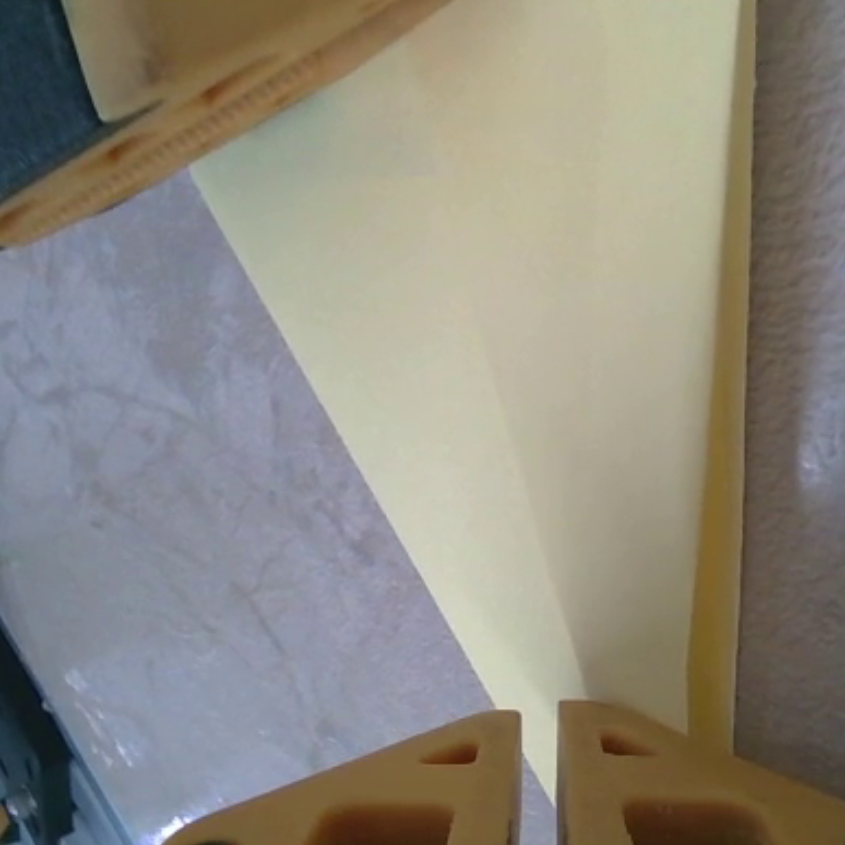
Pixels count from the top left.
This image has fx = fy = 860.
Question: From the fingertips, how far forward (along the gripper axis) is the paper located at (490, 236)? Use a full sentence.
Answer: The gripper's remaining advance to be level with the paper is 22 mm.

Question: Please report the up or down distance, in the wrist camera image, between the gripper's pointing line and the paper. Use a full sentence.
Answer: To bring the jaws onto the paper vertically in the wrist view, the gripper should travel 50 mm up.

